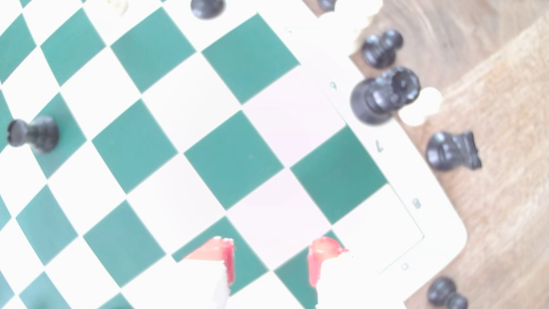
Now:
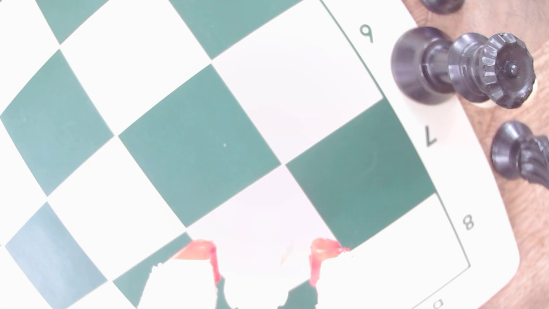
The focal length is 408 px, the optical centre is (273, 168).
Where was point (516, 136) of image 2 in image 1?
[441, 140]
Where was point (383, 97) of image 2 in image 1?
[345, 124]
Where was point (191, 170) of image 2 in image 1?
[230, 173]
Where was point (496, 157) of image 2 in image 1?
[430, 158]
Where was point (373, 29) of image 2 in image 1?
[337, 84]
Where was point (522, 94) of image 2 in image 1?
[412, 95]
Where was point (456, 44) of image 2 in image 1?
[378, 80]
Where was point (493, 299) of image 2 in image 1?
[451, 265]
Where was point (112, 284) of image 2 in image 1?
[170, 258]
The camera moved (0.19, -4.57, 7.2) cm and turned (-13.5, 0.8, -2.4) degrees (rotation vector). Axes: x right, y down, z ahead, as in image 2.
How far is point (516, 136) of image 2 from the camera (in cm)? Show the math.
In image 1: (441, 140)
Lens distortion: too large to triangulate
Depth ~ 11.6 cm
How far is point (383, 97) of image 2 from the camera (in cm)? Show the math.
In image 1: (345, 124)
Lens distortion: small
Corrected for the turn = (345, 124) rotated by (13.5, -0.8, 2.4) degrees = (347, 26)
Parallax in y = 26 - 97 = -71 px
Pixels from centre = 26 - 168 = -142 px
Depth = (focal length * move down - pixels from centre * move ahead) / parallax = (408 * (-4.57) - (-142) * 7.2) / (-71) = (-1864.56 - (-1022.4)) / (-71) = -842.16 / (-71) = 11.9 cm
